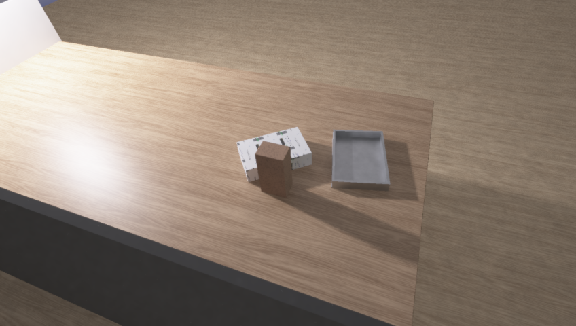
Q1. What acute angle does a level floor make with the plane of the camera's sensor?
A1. 43 deg.

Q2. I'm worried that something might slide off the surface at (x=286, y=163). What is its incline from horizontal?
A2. 90 deg.

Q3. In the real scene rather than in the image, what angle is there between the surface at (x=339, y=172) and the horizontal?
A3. 0 deg.

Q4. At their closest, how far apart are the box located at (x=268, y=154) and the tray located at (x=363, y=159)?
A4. 12.0 cm.

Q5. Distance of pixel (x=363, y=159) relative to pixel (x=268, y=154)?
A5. 35.2 cm.

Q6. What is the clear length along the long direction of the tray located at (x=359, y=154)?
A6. 22.1 cm.

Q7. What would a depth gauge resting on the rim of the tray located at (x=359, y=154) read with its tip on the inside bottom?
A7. 2.6 cm.

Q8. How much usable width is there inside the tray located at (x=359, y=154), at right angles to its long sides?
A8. 15.5 cm.

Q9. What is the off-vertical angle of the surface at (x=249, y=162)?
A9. 90 deg.

